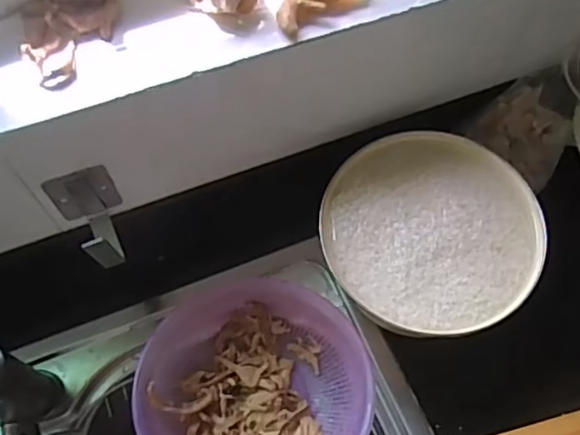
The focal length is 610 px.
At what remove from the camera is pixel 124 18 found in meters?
0.472

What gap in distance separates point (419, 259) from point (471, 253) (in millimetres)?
48

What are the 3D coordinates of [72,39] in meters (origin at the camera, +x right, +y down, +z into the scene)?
(-0.153, -0.124, 0.463)

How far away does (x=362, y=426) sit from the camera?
0.515 m

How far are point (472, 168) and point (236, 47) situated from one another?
0.249 meters

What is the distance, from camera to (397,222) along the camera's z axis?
54.1cm

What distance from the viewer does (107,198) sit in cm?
53.6

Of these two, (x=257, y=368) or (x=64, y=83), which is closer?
(x=64, y=83)

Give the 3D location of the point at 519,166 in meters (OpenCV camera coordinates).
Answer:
(0.238, -0.050, 0.616)

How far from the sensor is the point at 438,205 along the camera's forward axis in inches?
21.59

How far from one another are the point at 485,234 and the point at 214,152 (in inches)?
10.35

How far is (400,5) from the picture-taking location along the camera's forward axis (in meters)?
0.489

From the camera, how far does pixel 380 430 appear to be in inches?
22.57

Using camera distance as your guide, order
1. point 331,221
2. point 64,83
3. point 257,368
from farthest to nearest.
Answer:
point 257,368 → point 331,221 → point 64,83

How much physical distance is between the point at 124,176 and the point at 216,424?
9.63 inches

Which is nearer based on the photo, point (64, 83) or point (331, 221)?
point (64, 83)

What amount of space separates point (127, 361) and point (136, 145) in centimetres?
21.0

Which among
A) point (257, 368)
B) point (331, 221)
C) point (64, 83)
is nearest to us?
point (64, 83)

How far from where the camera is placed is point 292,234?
71.6 cm

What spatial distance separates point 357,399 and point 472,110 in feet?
1.027

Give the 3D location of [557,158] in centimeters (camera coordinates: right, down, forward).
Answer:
(28.3, -6.0, 62.8)

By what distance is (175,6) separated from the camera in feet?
1.573
